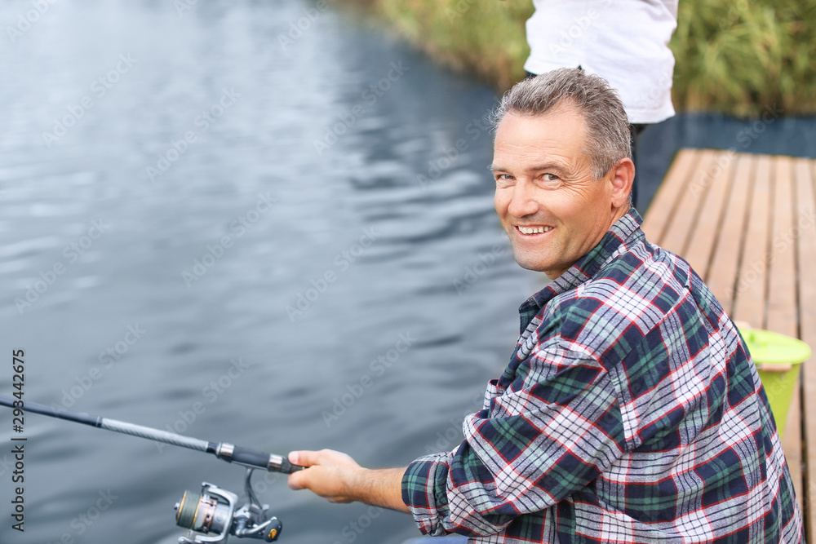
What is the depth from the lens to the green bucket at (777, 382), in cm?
229.3
